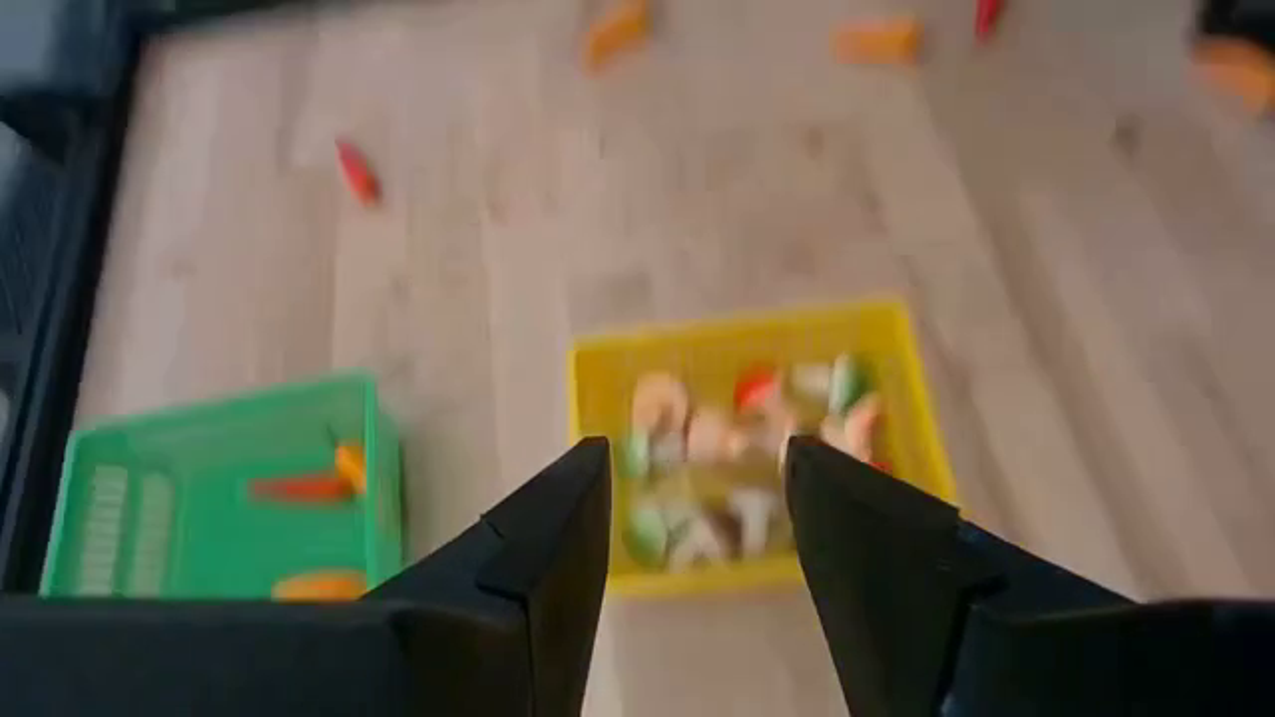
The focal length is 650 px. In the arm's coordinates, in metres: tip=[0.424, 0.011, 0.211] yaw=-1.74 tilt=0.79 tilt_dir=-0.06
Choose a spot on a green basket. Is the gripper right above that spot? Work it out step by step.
Green basket: pixel (166, 534)
Spot straight below the gripper: (715, 584)
Error right in the picture ≈ -0.283 m
Error up in the picture ≈ 0.033 m
Picture right, in the arm's axes = (cos(yaw), sin(yaw)) = (cos(-1.74), sin(-1.74)) = (-0.168, -0.986)
Picture up, in the arm's axes = (-sin(yaw), cos(yaw)) = (0.986, -0.168)
Move = error right × picture right + error up × picture up = -0.283 × (-0.168, -0.986) + 0.033 × (0.986, -0.168) = (0.080, 0.273) m
Goal = tip + move = (0.424, 0.011) + (0.080, 0.273) = (0.504, 0.284) m
Distance to move = √(0.080² + 0.273²) = 0.284 m
Lined up (within 0.02 m)? 0.284 ≥ 0.02, so no
